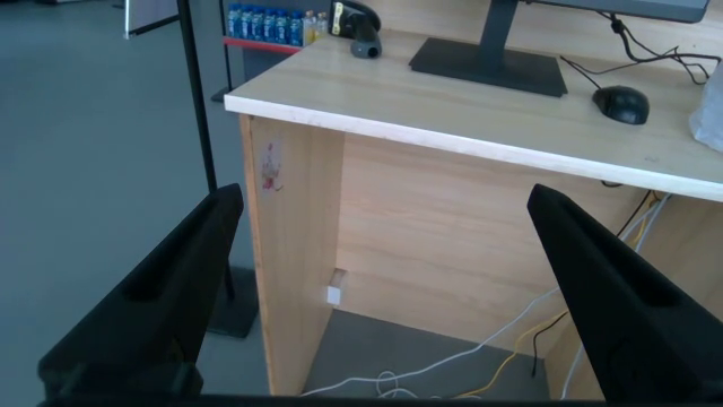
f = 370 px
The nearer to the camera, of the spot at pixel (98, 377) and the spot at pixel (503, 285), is the spot at pixel (98, 377).
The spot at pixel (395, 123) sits 39.1 centimeters from the camera.
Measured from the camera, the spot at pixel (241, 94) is 42.2 centimeters away.
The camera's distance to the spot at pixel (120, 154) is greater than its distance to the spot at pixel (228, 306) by 69.3 centimeters.
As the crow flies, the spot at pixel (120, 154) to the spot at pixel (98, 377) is 227.8 centimeters.
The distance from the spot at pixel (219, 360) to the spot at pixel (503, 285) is 89.2 centimeters.
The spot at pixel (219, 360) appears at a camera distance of 116.4 centimeters.
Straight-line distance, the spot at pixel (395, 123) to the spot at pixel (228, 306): 107.7 centimeters.
